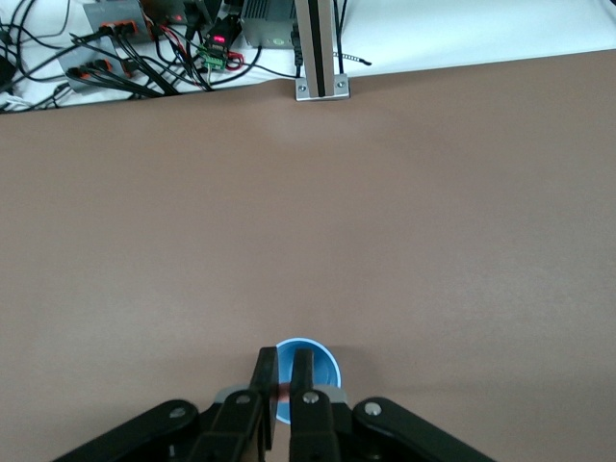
[INFO] the blue cup at 323,363 distance to camera: 38.2 cm.
[INFO] the spot at 95,222 z-depth: 54.4 cm.
[INFO] greater camera distance (the spot at 393,314, the spot at 349,140): The spot at 349,140.
